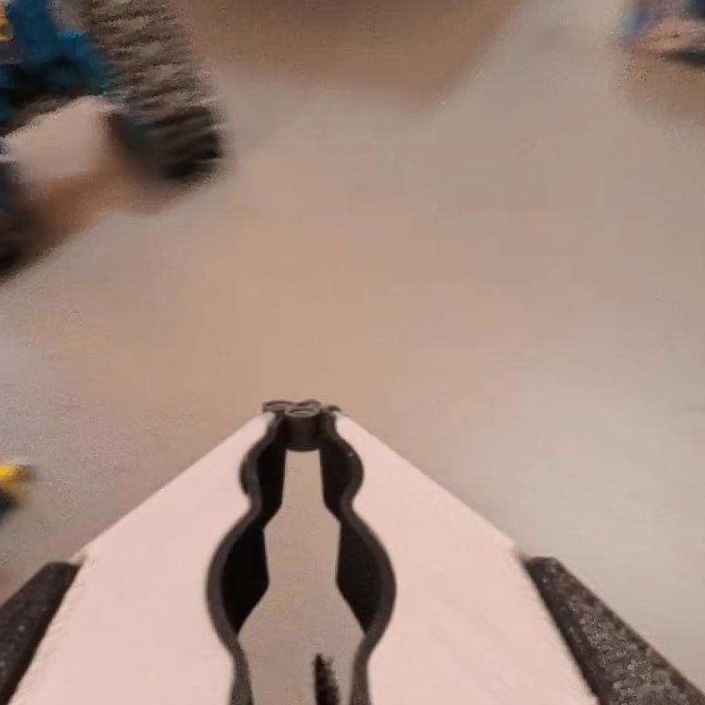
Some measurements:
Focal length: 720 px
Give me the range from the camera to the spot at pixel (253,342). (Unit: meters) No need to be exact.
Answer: Roughly 0.30 meters.
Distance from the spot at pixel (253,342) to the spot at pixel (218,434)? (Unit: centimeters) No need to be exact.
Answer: Looks like 5 centimeters.
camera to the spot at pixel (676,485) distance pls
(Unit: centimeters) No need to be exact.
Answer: 22 centimeters or so.
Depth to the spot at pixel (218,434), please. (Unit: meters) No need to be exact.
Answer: Looks like 0.27 meters.
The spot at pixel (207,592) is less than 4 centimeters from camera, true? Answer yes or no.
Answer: No.
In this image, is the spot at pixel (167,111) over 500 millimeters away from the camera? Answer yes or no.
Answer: No.
